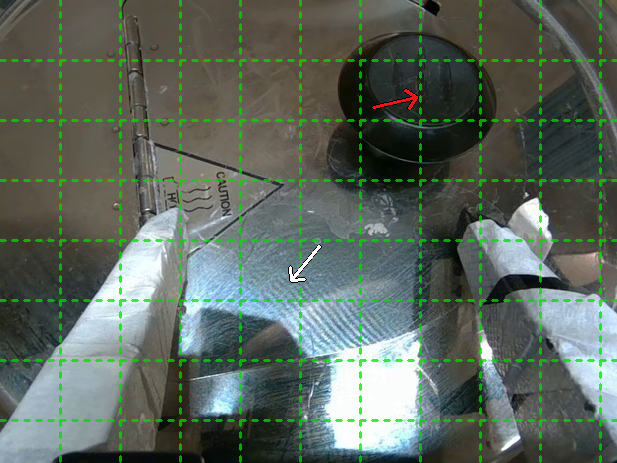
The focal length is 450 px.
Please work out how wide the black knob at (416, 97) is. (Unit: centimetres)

3.1 cm

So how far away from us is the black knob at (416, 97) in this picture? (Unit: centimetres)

8.5 cm

